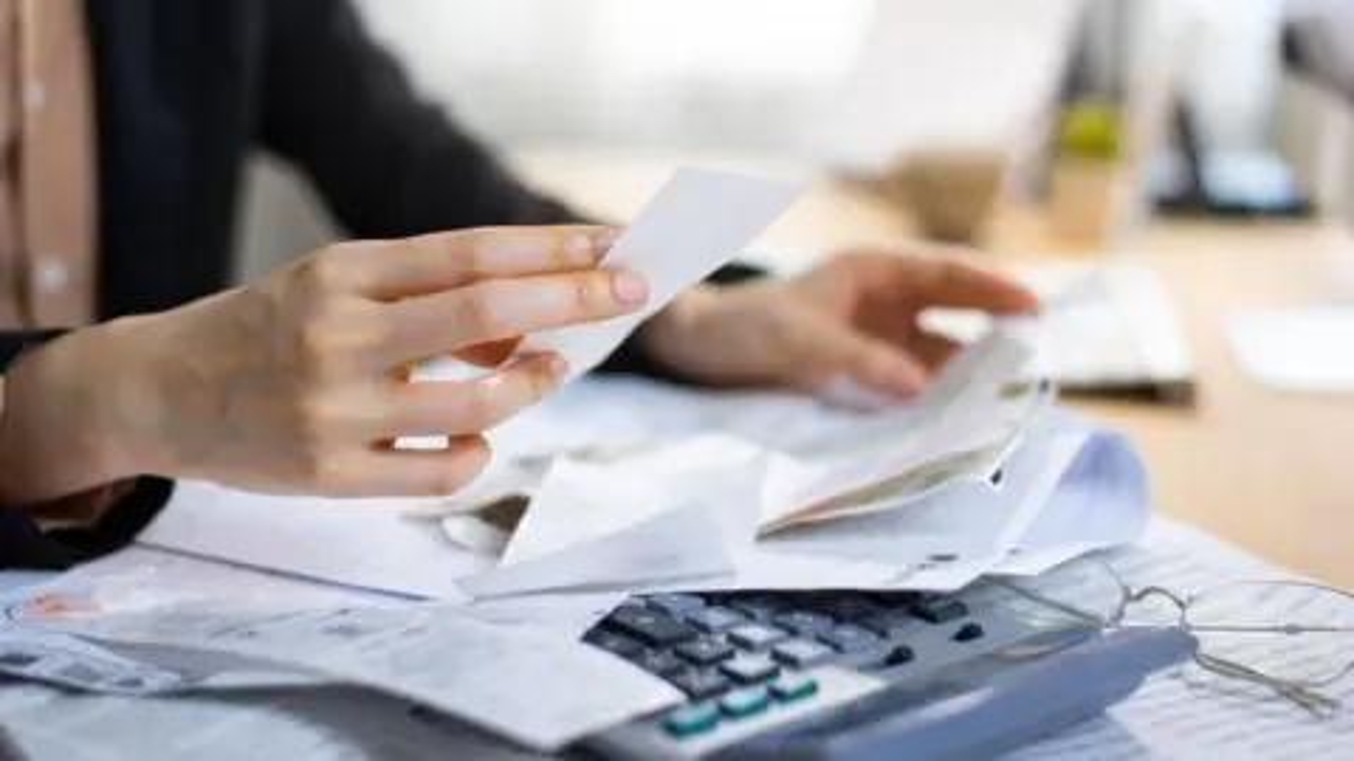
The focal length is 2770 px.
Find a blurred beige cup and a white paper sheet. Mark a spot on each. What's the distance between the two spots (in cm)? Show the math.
Blurred beige cup: at (949, 190), depth ≈ 165.3 cm
White paper sheet: at (994, 514), depth ≈ 97.9 cm
Difference in the image plane ≈ 16.9 cm
Depth difference = 165.3 − 97.9 = 67.4 cm
Straight-line distance = √(difference in the image plane² + depth difference²) = √(16.9² + 67.4²) = 69.5 cm
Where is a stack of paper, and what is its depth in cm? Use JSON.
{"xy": [1098, 331], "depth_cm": 136.4}
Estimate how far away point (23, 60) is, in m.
1.307
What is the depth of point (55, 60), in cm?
133.6
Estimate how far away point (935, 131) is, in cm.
177.3
